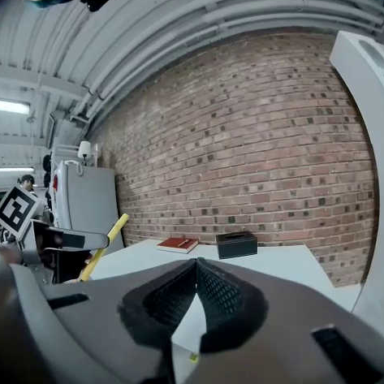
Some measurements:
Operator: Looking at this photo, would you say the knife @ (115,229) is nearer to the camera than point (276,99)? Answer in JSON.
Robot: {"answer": true}
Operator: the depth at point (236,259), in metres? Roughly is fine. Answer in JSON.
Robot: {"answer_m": 0.53}
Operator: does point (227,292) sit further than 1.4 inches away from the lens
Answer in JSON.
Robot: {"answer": true}
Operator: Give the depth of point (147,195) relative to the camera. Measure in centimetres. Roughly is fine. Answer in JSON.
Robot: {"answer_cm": 104}
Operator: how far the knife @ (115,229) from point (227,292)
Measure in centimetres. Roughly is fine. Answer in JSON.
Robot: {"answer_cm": 22}
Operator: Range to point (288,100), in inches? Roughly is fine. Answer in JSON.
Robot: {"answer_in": 20}
